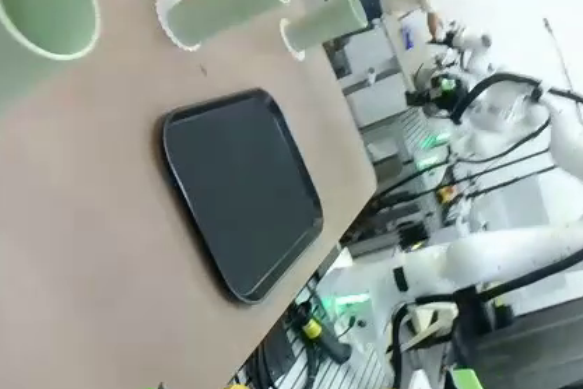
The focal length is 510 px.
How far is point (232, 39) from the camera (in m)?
0.863
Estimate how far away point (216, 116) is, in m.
0.724
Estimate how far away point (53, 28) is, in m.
0.298
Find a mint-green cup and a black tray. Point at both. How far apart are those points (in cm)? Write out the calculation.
Mint-green cup: at (34, 23), depth: about 29.6 cm
Black tray: at (239, 174), depth: about 74.1 cm
Difference in the image plane: about 11.0 cm
Depth difference = 74.1 - 29.6 = 44.5 cm
Straight-line distance = sqrt(difference in the image plane^2 + depth difference^2) = sqrt(11.0^2 + 44.5^2) = 45.8 cm
